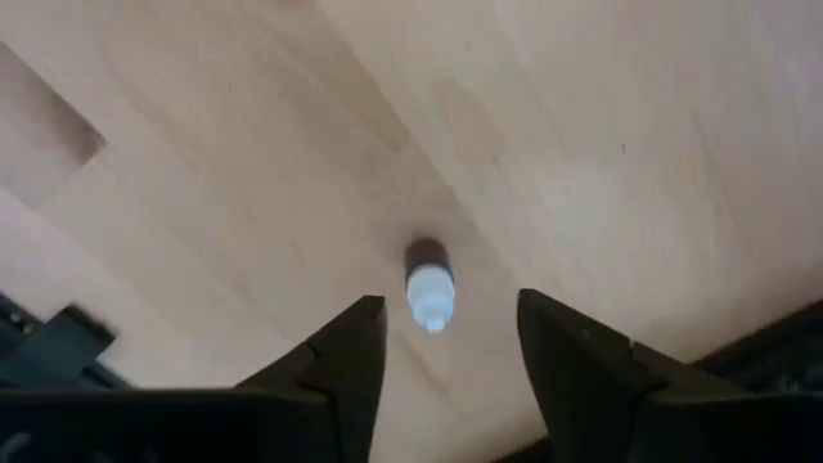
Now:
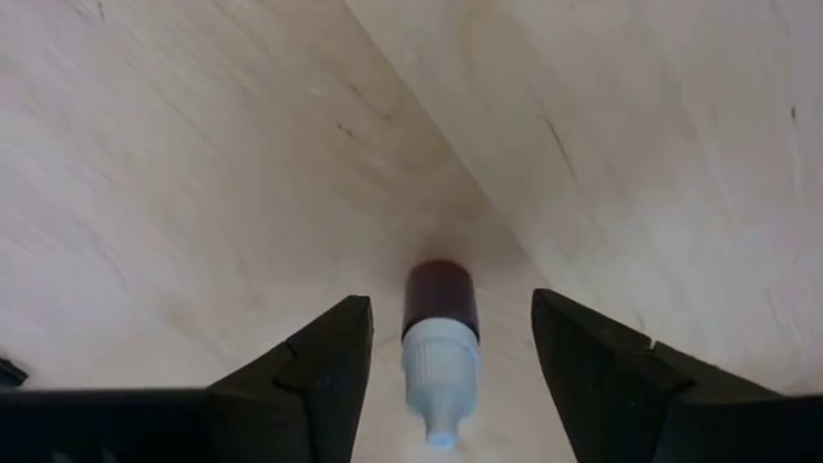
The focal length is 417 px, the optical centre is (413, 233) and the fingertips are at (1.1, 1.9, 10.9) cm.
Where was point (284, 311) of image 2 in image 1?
[323, 280]
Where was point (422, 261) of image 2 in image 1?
[414, 240]
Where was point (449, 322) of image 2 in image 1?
[434, 275]
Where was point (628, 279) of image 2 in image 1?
[549, 254]
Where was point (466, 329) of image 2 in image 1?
[445, 276]
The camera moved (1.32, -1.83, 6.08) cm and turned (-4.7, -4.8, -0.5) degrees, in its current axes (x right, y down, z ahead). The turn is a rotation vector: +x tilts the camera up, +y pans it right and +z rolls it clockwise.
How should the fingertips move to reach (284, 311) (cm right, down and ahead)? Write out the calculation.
Match in image 1: (323, 280)
Lens distortion: small
Corrected for the turn = (323, 280) rotated by (4.7, 4.8, 0.5) degrees = (359, 245)
Shift in x = 359 - 284 = 75 px
Pixels from centre = 359 - 413 = -54 px
Depth = (focal length · move right - pixels from centre · move ahead) / shift = (417 · 1.32 - (-54) · 6.08) / 75 = (550.44 - (-328.32)) / 75 = 878.76 / 75 = 11.7 cm
Right of the camera = (x - centre x) · depth / focal length = (284 - 413) · 11.7 / 417 = -3.6 cm
Down from the camera = (y - centre y) · depth / focal length = (311 - 233) · 11.7 / 417 = 2.2 cm
From the fingertips = (right, down, depth) - fingertips = (-3.6, 2.2, 11.7) - (1.1, 1.9, 10.9) = (-4.7, 0.3, 0.8) cm
Would closing now pinch that exact spot? maybe
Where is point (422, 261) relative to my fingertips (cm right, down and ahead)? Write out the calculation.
Match in image 1: (414, 240)
Lens distortion: small
Corrected for the turn = (414, 240) rotated by (4.7, 4.8, 0.5) degrees = (449, 206)
Shift in y = 206 - 261 = -55 px
Pixels from centre = 206 - 233 = -27 px
Depth = (focal length · move down - pixels from centre · move ahead) / shift = (417 · (-1.83) - (-27) · 6.08) / (-55) = (-763.11 - (-164.16)) / (-55) = -598.95 / (-55) = 10.9 cm
Right of the camera = (x - centre x) · depth / focal length = (422 - 413) · 10.9 / 417 = 0.2 cm
Down from the camera = (y - centre y) · depth / focal length = (261 - 233) · 10.9 / 417 = 0.7 cm
From the fingertips = (right, down, depth) - fingertips = (0.2, 0.7, 10.9) - (1.1, 1.9, 10.9) = (-0.9, -1.2, 0.0) cm
Would closing now pinch that exact spot? maybe
